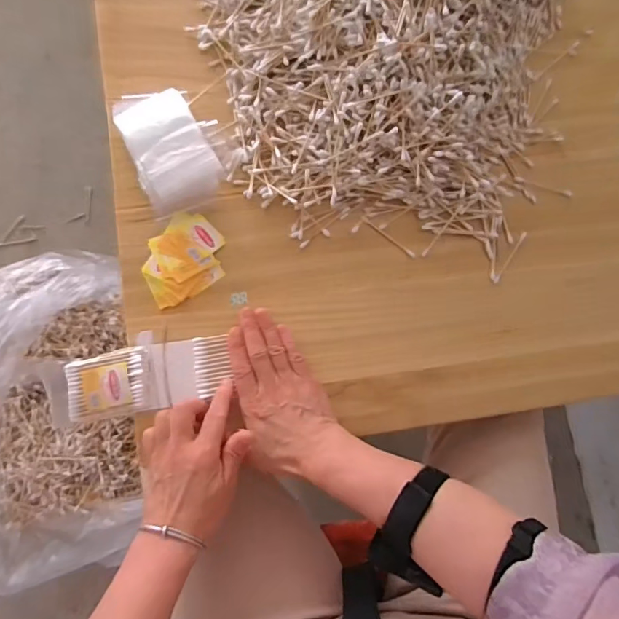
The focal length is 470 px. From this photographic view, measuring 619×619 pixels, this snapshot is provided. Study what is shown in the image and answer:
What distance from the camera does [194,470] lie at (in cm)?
39.1

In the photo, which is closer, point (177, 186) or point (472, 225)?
point (177, 186)

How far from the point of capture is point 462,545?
1.092 ft

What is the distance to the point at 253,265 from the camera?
0.48 meters

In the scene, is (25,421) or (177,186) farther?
(25,421)

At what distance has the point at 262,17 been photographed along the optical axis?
0.48 meters

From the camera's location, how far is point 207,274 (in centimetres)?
46.4

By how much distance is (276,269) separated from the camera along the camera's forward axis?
0.48 meters

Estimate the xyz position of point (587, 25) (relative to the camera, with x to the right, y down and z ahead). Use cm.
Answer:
(31.9, -32.6, 54.3)

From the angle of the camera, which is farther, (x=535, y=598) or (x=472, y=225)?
(x=472, y=225)

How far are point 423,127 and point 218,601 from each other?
0.48 m

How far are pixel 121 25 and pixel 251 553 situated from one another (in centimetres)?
54.1

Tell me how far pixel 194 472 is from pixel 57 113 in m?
0.94

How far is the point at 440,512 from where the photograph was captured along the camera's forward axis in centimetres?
35.0

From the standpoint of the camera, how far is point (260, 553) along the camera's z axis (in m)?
0.45

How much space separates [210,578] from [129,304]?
266mm

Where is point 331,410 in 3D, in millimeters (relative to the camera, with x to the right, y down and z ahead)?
(21, 95, 444)

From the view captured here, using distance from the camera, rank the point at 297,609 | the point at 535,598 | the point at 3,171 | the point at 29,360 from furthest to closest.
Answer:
the point at 3,171
the point at 29,360
the point at 297,609
the point at 535,598

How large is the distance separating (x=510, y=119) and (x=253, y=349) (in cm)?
37.0

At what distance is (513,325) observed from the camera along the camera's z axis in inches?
19.24

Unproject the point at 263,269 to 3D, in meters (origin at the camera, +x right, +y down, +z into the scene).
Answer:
(-0.046, -0.040, 0.475)

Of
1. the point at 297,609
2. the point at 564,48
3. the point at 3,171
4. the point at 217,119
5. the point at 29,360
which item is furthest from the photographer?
the point at 3,171
